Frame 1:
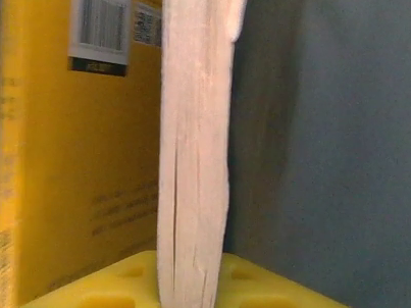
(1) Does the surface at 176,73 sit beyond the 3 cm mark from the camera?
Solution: yes
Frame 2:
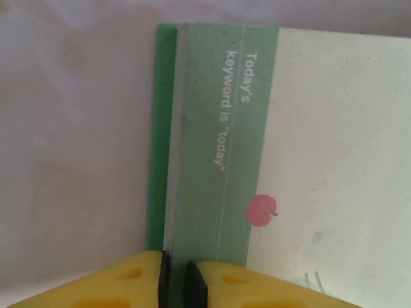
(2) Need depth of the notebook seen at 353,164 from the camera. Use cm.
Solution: 8.7
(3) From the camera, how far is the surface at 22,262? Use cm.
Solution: 8.8
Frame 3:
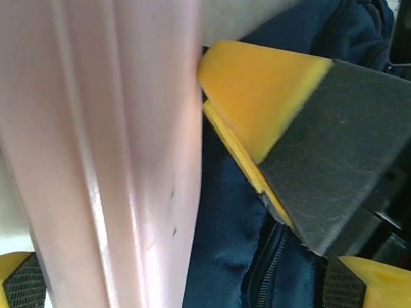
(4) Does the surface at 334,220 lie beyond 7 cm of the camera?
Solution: yes
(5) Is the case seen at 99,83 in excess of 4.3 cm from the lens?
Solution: yes
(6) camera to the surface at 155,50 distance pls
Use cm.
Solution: 6.9
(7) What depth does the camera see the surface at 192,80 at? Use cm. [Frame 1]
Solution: 6.6
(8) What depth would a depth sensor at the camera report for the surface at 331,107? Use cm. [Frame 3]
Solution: 11.0
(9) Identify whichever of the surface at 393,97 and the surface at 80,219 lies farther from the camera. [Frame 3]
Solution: surface at 393,97
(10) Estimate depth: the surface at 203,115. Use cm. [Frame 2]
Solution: 7.6
